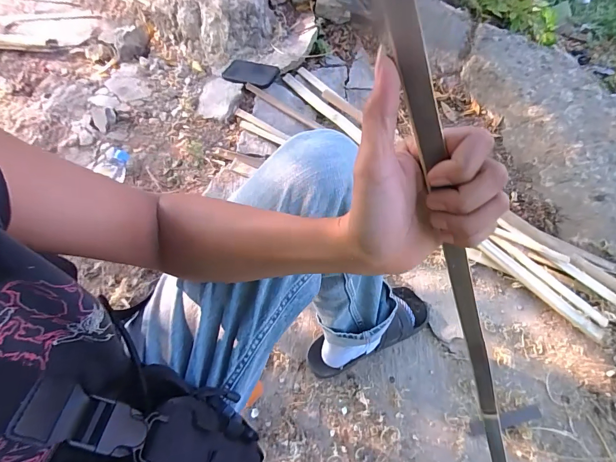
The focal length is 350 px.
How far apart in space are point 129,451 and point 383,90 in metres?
0.291

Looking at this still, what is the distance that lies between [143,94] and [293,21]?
20.27 inches

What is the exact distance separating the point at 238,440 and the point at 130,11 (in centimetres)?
156.4

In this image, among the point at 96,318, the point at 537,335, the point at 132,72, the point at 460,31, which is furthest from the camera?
the point at 132,72

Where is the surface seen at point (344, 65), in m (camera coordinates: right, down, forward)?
(0.116, -0.508, 1.069)

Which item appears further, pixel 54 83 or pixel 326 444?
pixel 54 83

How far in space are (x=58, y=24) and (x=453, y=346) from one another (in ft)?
5.909

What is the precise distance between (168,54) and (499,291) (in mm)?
1233

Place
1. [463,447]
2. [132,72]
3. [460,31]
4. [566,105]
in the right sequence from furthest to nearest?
[132,72] > [460,31] > [566,105] > [463,447]

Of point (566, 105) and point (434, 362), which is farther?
point (566, 105)

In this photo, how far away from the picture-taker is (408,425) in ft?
2.238

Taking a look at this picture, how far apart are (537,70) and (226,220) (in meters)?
1.061

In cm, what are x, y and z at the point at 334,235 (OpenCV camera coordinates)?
(2.0, 0.3, 24.3)

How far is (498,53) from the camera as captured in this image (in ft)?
3.261

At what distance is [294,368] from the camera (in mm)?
743

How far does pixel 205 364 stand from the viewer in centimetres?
39.3

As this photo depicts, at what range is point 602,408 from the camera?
65.6 cm

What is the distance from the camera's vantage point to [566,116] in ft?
2.866

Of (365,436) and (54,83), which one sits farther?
(54,83)

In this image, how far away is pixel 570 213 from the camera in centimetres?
81.1

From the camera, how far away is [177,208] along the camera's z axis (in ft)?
1.159

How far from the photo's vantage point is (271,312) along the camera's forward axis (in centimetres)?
38.8

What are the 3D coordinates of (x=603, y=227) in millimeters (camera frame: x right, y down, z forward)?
(707, -7, 767)
